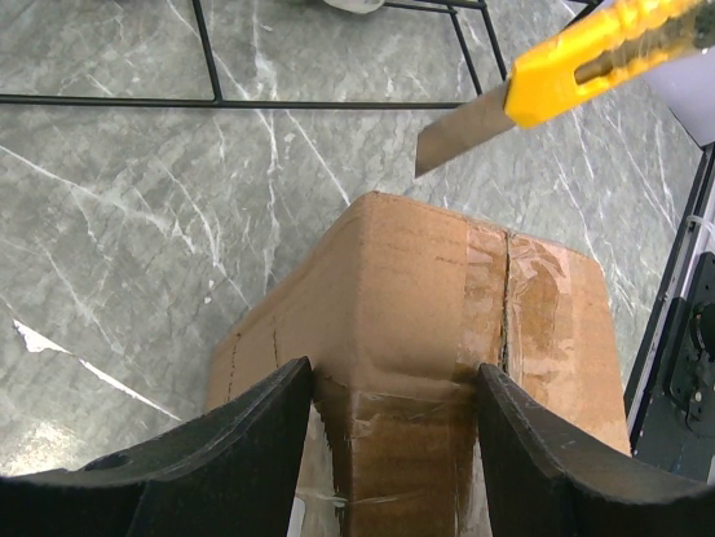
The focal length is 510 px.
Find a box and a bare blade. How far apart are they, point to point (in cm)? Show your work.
Box: pixel (411, 294), depth ≈ 13.7 cm
Bare blade: pixel (481, 119), depth ≈ 13.0 cm
Offset across the image ≈ 4.8 cm
Depth offset = 13.7 - 13.0 = 0.7 cm
Distance = sqrt(offset across the image^2 + depth offset^2) = sqrt(4.8^2 + 0.7^2) = 4.9 cm
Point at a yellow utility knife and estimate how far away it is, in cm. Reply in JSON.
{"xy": [625, 39], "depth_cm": 11.2}
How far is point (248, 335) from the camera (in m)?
0.23
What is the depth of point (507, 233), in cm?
15.9
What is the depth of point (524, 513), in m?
0.08
